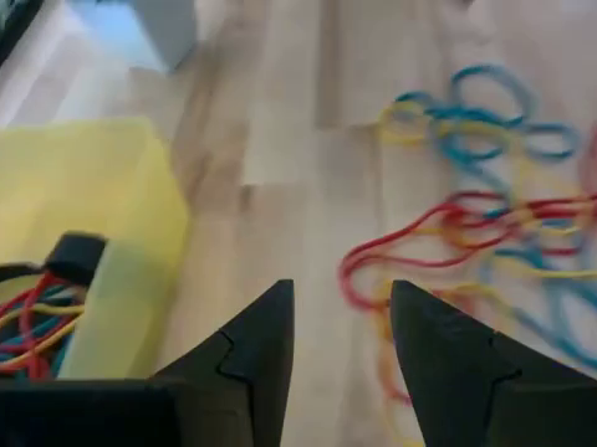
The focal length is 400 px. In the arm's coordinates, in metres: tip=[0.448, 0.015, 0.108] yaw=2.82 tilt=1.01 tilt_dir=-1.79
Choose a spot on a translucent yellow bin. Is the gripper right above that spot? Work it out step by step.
Translucent yellow bin: at (9, 186)
Going straight down, the gripper lands at: (363, 390)
Gap right in the picture: about -0.222 m
Gap up in the picture: about 0.133 m
Picture right, in the arm's axes = (cos(yaw), sin(yaw)) = (cos(2.82), sin(2.82)) = (-0.949, 0.316)
Picture up, in the arm's axes = (-sin(yaw), cos(yaw)) = (-0.316, -0.949)
Move = gap right * picture right + gap up * picture up = -0.222 * (-0.949, 0.316) + 0.133 * (-0.316, -0.949) = (0.169, -0.196) m
Target = tip + move = (0.448, 0.015) + (0.169, -0.196) = (0.617, -0.181) m
Length of the move = sqrt(0.169^2 + (-0.196)^2) = 0.259 m
Lined up (within 0.02 m)? 0.259 >= 0.02, so no
